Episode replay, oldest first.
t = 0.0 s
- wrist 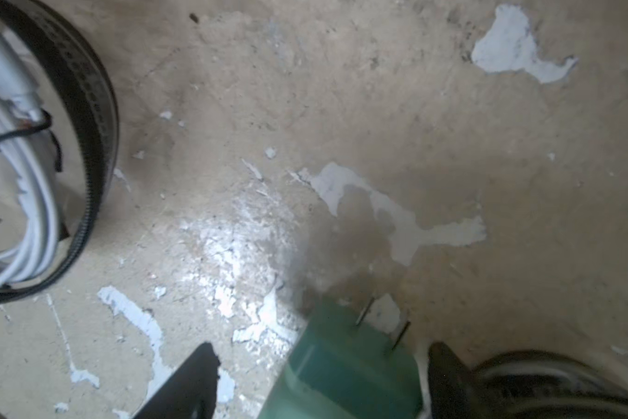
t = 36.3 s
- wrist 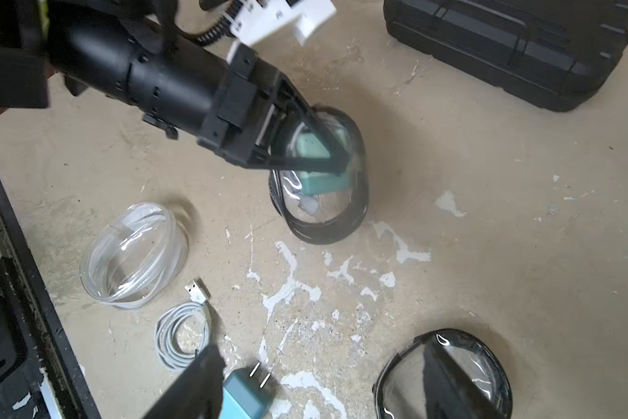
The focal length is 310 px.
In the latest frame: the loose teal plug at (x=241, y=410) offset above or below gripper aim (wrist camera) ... down by 18.2 cm
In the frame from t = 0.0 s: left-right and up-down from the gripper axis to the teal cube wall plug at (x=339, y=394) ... right by 0.5 cm / down by 0.7 cm
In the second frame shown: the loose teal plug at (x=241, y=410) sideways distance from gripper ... left by 6.7 cm
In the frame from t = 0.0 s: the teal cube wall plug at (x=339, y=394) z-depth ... 9.4 cm
